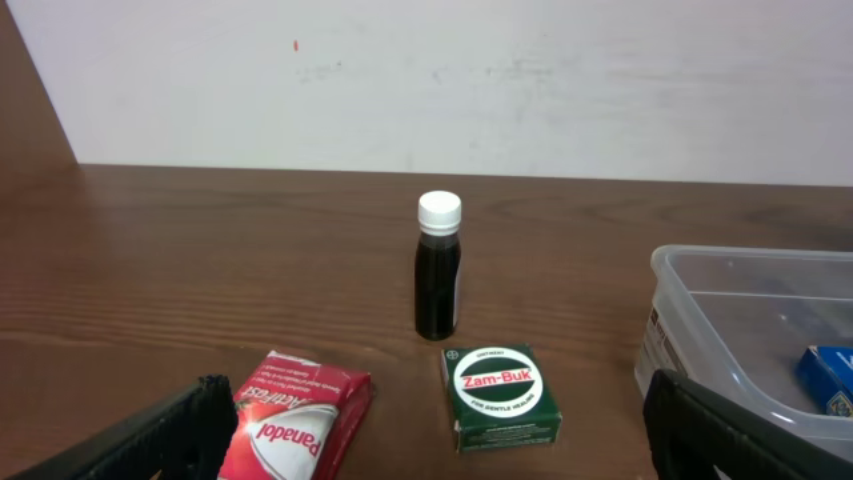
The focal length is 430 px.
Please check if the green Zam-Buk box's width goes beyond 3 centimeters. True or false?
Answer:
True.
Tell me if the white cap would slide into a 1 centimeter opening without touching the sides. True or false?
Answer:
False.
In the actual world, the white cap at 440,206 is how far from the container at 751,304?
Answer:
21.6 centimeters.
